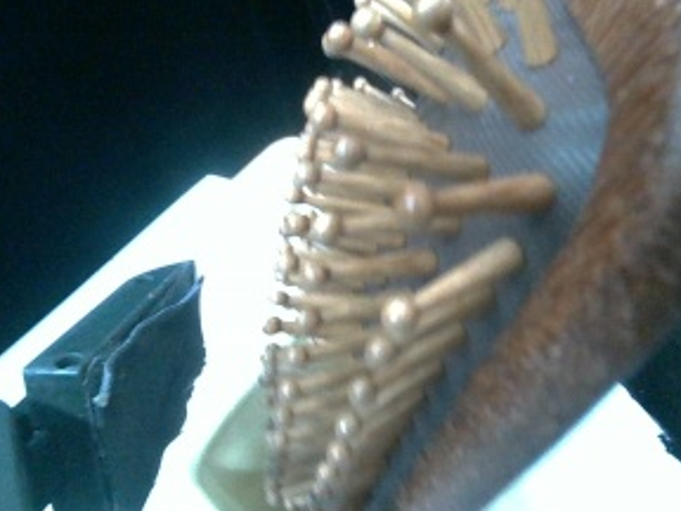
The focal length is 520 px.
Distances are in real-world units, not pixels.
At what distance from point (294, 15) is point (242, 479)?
4.247ft

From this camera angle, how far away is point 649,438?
0.211 m

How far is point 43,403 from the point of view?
6.3 cm

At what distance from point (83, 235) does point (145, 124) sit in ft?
0.883

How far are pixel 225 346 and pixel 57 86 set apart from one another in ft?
2.892

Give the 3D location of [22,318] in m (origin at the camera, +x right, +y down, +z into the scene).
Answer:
(-0.650, 0.129, 1.062)

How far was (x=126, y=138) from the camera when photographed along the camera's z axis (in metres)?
1.095

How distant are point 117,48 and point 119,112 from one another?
12.3cm

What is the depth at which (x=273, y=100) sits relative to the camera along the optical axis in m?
1.304

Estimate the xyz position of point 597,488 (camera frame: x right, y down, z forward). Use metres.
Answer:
(0.105, 0.096, 0.206)

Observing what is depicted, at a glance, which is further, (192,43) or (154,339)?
(192,43)

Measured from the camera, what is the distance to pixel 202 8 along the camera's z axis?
1.112 m

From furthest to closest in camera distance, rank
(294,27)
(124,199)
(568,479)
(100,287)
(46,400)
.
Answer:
(294,27)
(124,199)
(100,287)
(568,479)
(46,400)

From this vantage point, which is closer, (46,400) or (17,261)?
(46,400)

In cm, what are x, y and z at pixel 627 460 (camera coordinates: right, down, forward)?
(12.0, 8.5, 20.9)

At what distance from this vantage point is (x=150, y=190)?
3.801ft

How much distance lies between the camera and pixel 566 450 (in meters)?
0.220

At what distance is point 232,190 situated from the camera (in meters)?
0.476

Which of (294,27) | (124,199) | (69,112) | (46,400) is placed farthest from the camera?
(294,27)

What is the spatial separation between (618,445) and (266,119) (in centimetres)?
121.0

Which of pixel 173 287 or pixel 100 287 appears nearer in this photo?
pixel 173 287

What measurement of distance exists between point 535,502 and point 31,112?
1.072m

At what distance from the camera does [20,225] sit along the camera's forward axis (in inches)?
39.99
